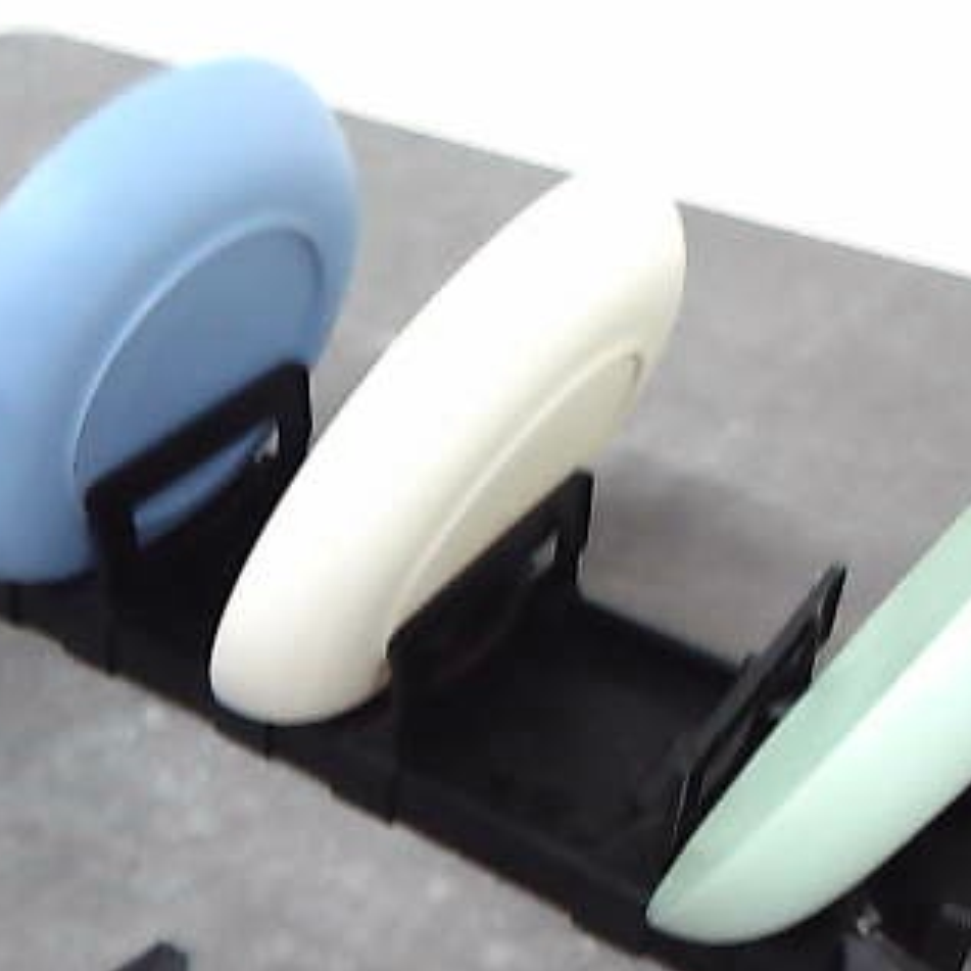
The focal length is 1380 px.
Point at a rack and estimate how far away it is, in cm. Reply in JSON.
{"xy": [552, 733], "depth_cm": 46.5}
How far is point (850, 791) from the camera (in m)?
0.279
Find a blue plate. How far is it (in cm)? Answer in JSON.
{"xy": [127, 304], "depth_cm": 39.9}
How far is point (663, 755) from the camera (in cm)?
45.9
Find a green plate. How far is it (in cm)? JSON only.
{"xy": [951, 644], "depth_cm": 26.5}
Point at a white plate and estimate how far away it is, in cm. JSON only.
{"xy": [464, 445], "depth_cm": 33.7}
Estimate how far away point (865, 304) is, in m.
0.697
